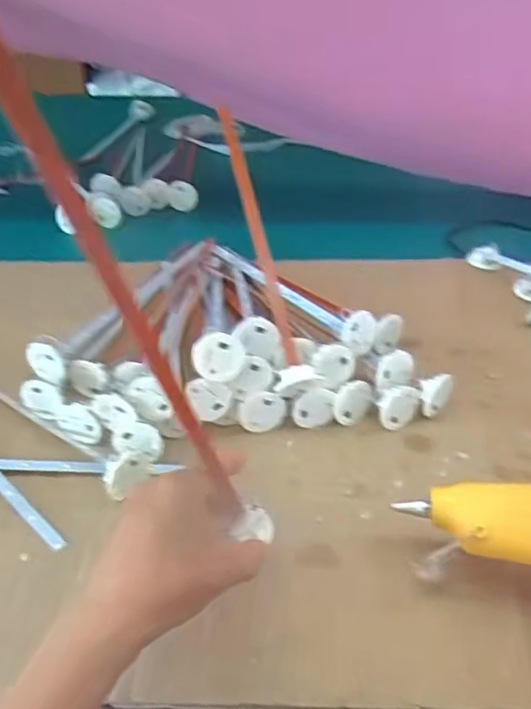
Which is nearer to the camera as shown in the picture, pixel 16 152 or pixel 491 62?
pixel 491 62

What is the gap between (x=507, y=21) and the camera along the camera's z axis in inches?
34.23

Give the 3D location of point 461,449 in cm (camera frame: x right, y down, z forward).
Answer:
(16.0, 7.9, 50.3)

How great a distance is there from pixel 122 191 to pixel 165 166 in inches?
8.07

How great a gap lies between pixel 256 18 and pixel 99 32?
0.271 meters

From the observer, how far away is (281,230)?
0.865 m

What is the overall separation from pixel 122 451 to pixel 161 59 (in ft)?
2.954

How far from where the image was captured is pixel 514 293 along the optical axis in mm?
704

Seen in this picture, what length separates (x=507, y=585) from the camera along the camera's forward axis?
0.399 m

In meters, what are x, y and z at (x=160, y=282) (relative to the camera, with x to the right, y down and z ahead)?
(-0.118, -0.079, 0.692)

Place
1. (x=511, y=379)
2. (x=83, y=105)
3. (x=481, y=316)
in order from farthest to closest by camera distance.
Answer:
(x=83, y=105)
(x=481, y=316)
(x=511, y=379)

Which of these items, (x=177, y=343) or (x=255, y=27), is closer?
(x=177, y=343)

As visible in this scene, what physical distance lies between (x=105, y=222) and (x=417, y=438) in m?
0.540

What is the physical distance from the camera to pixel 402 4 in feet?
2.793

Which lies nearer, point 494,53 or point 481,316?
point 481,316

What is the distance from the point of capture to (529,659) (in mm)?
359

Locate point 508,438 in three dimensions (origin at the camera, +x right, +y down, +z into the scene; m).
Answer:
(0.207, 0.073, 0.523)

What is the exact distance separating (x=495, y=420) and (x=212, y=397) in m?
0.250

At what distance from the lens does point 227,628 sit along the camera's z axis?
37.3 centimetres

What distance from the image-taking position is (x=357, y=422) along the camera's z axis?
1.732 ft

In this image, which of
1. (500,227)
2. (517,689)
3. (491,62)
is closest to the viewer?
(517,689)

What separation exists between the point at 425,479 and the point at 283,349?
154mm

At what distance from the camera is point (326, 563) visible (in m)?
0.413
